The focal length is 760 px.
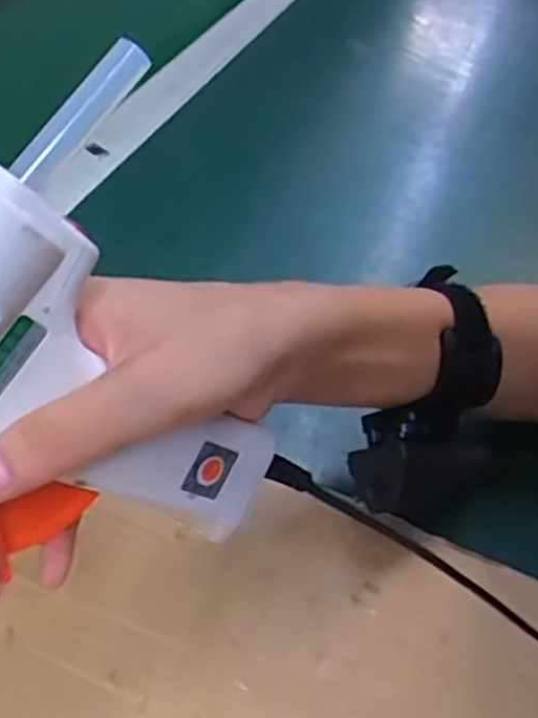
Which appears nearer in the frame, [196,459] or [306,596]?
[196,459]

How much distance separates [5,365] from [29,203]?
46 mm

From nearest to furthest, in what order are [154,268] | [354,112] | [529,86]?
[154,268] → [354,112] → [529,86]

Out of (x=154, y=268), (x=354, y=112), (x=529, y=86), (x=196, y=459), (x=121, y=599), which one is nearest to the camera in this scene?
(x=196, y=459)

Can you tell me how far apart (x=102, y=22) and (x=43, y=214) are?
126.2 centimetres

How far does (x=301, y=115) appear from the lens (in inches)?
24.92

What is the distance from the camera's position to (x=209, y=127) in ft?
1.987

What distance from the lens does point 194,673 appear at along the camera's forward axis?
31.5 centimetres

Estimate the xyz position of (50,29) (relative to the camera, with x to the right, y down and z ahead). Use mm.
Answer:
(-358, -540, 1234)

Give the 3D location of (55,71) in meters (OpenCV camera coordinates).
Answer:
(-0.365, -0.490, 1.286)

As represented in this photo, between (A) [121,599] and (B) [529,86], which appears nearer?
(A) [121,599]

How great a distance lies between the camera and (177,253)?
0.579 meters

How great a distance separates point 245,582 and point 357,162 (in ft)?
1.233

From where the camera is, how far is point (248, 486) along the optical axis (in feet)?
0.961

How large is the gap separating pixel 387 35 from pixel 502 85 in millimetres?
133

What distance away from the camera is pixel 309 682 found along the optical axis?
321 mm

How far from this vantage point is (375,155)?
2.028 ft

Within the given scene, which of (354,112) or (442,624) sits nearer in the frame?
(442,624)

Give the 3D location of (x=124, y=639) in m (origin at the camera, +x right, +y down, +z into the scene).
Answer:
(-0.060, 0.116, 0.320)

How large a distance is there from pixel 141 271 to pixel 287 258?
112mm

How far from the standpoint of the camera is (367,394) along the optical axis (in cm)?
32.5

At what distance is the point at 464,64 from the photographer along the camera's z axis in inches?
30.73
